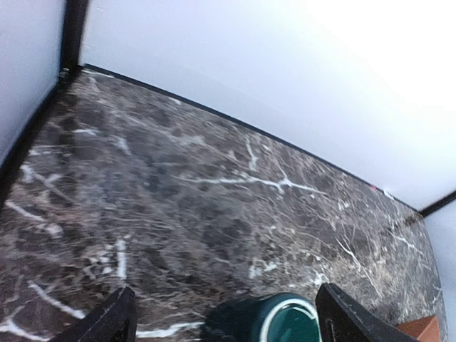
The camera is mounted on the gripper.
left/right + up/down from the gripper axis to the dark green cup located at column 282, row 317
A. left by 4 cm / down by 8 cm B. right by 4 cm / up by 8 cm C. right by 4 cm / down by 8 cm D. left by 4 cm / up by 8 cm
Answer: C
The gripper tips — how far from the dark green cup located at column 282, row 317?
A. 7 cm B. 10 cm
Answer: B
